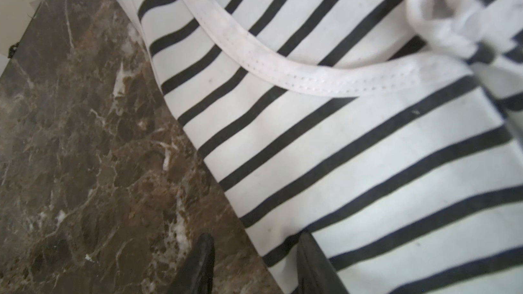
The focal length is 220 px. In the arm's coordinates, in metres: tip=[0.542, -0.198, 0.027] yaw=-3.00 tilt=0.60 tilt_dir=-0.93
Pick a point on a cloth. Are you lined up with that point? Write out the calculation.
Cloth: at (361, 84)
Where the gripper would land if it went straight down: (259, 237)
Gap right in the picture: about 0.044 m
Gap up in the picture: about 0.063 m
Picture right, in the arm's axes = (cos(yaw), sin(yaw)) = (cos(-3.00), sin(-3.00)) = (-0.990, -0.141)
Picture up, in the arm's axes = (-sin(yaw), cos(yaw)) = (0.141, -0.990)
Move = gap right * picture right + gap up * picture up = 0.044 * (-0.990, -0.141) + 0.063 * (0.141, -0.990) = (-0.035, -0.069) m
Target = tip + move = (0.542, -0.198) + (-0.035, -0.069) = (0.507, -0.267) m
Length of the move = sqrt((-0.035)^2 + (-0.069)^2) = 0.077 m
Lined up (within 0.02 m)? 0.077 >= 0.02, so no
